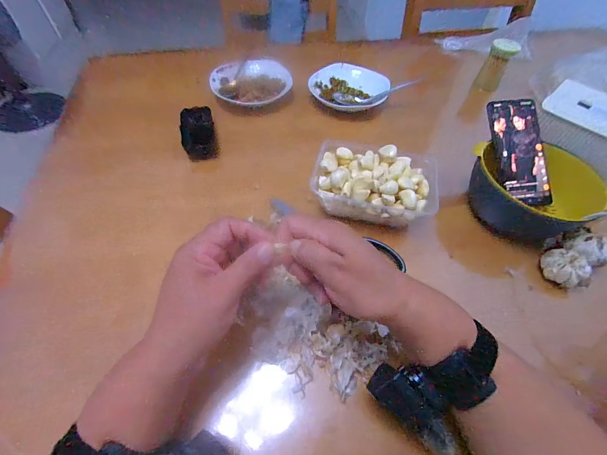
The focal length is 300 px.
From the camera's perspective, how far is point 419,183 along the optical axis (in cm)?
39.1

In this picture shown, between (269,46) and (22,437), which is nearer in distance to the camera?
(22,437)

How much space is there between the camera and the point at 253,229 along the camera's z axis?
0.258 m

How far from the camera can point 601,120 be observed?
44.4cm

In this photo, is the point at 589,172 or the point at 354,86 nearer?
the point at 589,172

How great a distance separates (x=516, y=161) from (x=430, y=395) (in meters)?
0.342

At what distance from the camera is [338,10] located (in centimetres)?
103.8

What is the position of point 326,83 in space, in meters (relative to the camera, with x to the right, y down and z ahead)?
(0.047, -0.291, 0.600)

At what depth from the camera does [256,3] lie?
104.9 centimetres

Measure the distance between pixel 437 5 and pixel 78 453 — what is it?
115.0 cm

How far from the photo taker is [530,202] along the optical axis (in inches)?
16.21

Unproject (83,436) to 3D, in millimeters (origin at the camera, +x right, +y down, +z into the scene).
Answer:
(-144, 138, 195)

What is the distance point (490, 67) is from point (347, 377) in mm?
667

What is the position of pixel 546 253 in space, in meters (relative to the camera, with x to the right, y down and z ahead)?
(0.306, 0.033, 0.373)

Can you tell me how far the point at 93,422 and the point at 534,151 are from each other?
563mm

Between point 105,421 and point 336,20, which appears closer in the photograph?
point 105,421

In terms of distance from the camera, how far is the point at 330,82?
1.984 ft

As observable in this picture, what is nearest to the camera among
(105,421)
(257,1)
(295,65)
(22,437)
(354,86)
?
(105,421)

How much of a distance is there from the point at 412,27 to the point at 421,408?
3.375 ft

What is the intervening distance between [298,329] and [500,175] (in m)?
0.340

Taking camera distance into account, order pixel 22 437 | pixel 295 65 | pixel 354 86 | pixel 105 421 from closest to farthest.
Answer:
pixel 105 421
pixel 22 437
pixel 354 86
pixel 295 65

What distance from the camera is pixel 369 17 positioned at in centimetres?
98.3

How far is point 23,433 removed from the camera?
0.331 meters
